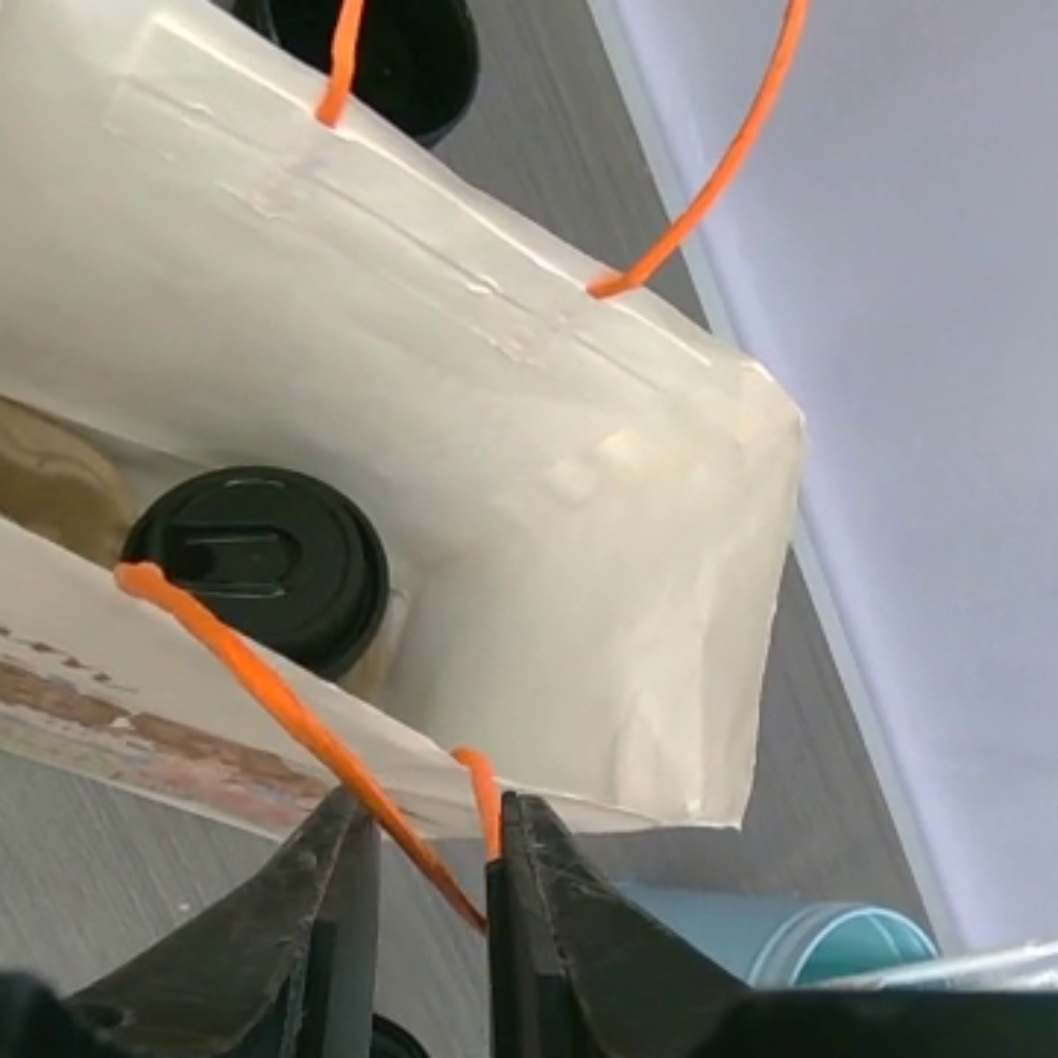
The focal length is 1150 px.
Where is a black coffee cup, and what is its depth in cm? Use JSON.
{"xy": [262, 543], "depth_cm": 38.0}
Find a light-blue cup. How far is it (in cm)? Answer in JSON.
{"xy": [778, 945], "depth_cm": 45.1}
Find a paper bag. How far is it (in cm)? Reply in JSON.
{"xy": [86, 212], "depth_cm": 28.8}
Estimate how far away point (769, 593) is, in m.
0.291
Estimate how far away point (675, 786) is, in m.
0.287
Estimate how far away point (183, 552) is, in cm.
37.6
